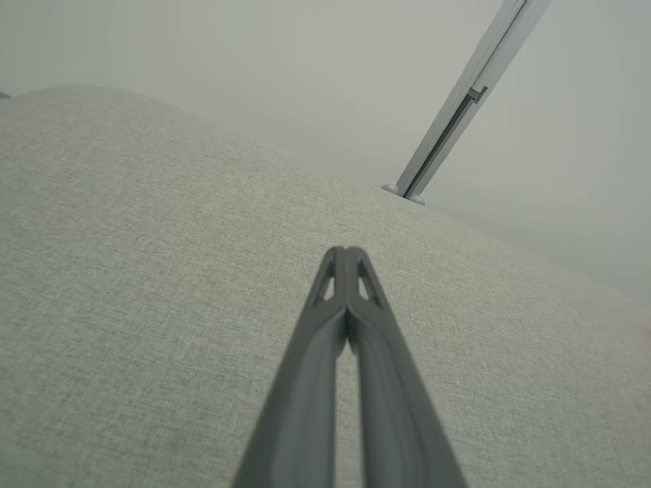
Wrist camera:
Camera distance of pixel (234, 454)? 165 millimetres
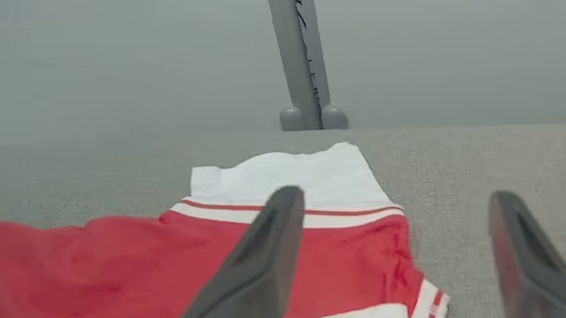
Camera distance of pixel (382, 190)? 341 millimetres
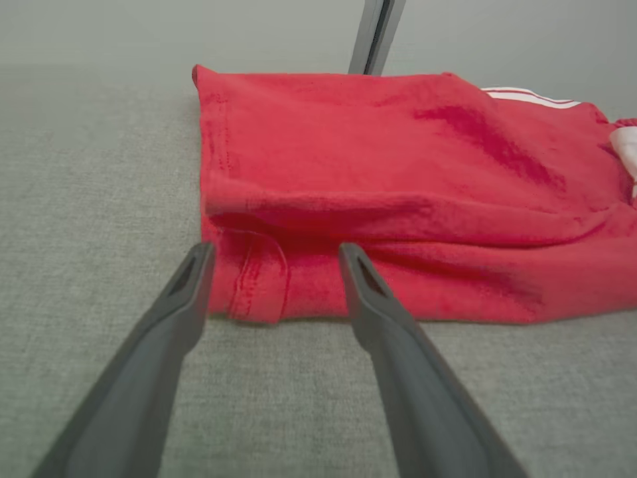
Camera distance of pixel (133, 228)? 150 millimetres
